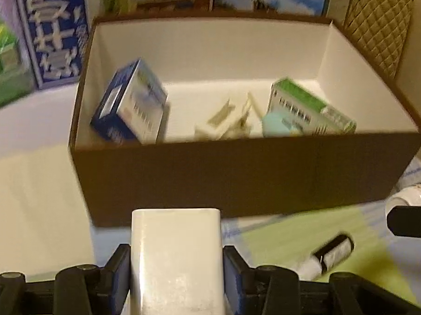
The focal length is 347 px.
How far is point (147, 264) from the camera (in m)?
0.139
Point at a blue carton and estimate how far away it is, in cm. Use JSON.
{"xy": [130, 106], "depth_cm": 36.2}
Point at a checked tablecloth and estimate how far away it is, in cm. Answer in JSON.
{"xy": [1, 180], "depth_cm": 38.4}
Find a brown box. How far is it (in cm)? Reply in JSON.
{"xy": [246, 171], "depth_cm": 29.4}
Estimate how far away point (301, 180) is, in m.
0.314
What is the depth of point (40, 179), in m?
0.387
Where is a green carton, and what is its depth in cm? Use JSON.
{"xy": [309, 108], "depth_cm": 39.1}
